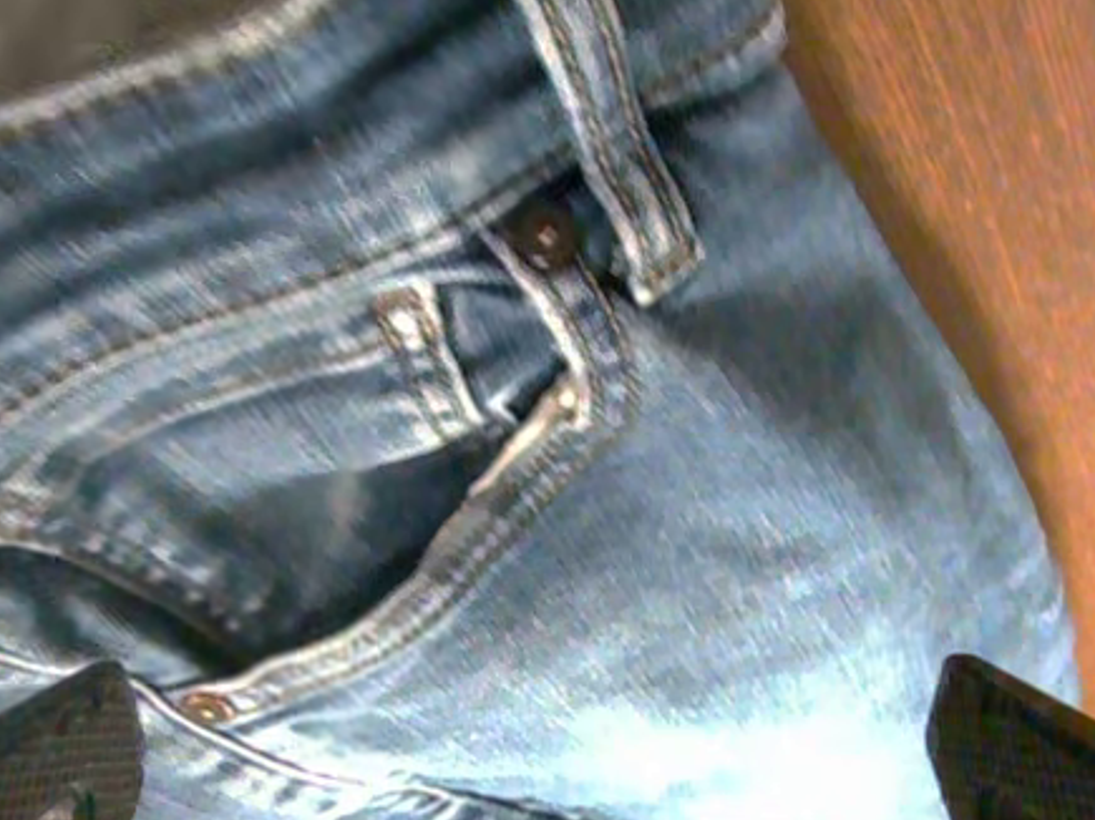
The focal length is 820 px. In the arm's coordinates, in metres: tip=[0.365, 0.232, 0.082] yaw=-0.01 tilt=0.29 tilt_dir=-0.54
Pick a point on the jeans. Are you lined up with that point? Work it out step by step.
Jeans: at (351, 373)
Going straight down, the gripper lands at: (456, 438)
Offset right in the picture ≈ -0.015 m
Offset up in the picture ≈ 0.016 m
Picture right, in the arm's axes = (cos(yaw), sin(yaw)) = (cos(-0.01), sin(-0.01)) = (1.000, -0.010)
Picture up, in the arm's axes = (-sin(yaw), cos(yaw)) = (0.010, 1.000)
Move = offset right × picture right + offset up × picture up = -0.015 × (1.000, -0.010) + 0.016 × (0.010, 1.000) = (-0.015, 0.016) m
Goal = tip + move = (0.365, 0.232) + (-0.015, 0.016) = (0.350, 0.248) m
Distance to move = √((-0.015)² + 0.016²) = 0.022 m
Lined up (within 0.02 m)? 0.022 ≥ 0.02, so no
